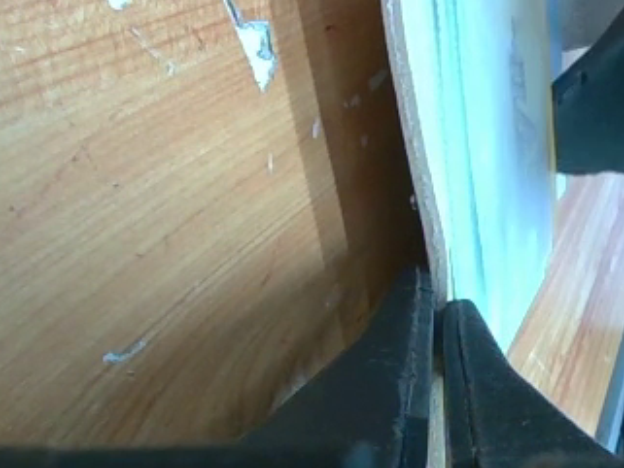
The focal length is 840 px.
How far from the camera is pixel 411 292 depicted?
137 mm

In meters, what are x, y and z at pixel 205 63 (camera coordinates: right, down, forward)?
(-0.013, -0.022, 0.111)

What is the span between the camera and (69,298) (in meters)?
0.093

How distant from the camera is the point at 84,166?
94mm

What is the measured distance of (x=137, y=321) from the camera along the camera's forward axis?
102 mm

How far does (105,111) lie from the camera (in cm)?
9.6

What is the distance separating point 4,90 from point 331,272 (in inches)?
2.80

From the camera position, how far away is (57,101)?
0.296 feet

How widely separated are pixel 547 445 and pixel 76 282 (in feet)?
0.169

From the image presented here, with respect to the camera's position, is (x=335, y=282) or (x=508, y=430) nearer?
(x=508, y=430)

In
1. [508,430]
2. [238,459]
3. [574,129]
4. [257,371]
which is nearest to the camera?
[238,459]

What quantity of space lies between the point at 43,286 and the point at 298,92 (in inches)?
2.22

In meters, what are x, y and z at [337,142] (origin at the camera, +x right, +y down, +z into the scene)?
(0.005, -0.016, 0.145)

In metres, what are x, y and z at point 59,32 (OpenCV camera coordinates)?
(-0.025, -0.021, 0.090)

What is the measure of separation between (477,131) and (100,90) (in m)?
0.082

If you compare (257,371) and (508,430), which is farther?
(257,371)

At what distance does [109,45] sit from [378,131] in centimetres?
7.1

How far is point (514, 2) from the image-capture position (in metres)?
0.179

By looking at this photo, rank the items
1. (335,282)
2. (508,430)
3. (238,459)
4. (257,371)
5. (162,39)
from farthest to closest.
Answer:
(335,282) > (257,371) > (162,39) > (508,430) > (238,459)

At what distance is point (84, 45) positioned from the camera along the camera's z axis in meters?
0.093

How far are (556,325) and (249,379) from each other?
7.99 inches

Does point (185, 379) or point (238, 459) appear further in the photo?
point (185, 379)

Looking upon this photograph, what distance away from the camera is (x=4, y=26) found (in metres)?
0.084
